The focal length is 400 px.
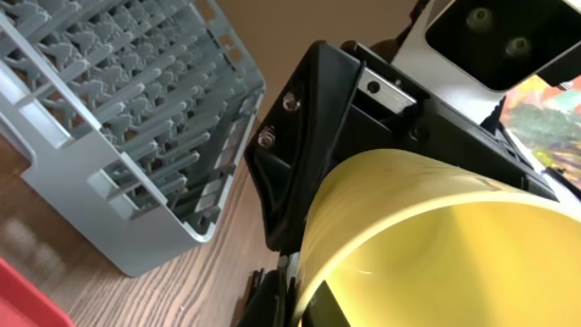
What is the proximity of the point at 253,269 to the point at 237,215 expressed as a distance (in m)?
0.095

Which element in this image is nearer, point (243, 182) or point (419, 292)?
point (419, 292)

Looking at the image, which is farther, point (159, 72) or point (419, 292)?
point (159, 72)

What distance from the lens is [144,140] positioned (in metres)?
0.495

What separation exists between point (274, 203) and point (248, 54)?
69.3 cm

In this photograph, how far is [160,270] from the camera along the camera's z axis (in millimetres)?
488

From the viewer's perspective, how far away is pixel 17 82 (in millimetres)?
338

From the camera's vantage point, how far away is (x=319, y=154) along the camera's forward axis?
12.5 centimetres

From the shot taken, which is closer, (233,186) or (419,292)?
(419,292)

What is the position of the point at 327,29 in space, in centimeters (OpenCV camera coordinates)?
(7.5, -27.2, 79.4)

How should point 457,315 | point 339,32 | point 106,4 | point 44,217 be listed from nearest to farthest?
point 457,315 < point 44,217 < point 106,4 < point 339,32

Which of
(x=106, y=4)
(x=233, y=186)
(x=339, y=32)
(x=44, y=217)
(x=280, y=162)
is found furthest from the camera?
(x=339, y=32)

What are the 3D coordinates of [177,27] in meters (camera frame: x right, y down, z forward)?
(-0.203, -0.245, 0.706)

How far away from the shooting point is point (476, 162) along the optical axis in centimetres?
16.4

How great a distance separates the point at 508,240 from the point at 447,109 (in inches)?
2.92

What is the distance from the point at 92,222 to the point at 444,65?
14.68 inches

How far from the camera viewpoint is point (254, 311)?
0.236 feet

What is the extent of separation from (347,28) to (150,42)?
382mm

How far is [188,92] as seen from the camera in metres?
0.626

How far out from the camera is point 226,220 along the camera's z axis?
0.660 metres

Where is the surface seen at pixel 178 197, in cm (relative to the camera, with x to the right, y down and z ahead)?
(-14.6, 4.4, 52.2)

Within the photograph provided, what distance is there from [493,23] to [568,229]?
3.37 inches

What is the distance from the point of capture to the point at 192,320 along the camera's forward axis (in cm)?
50.3
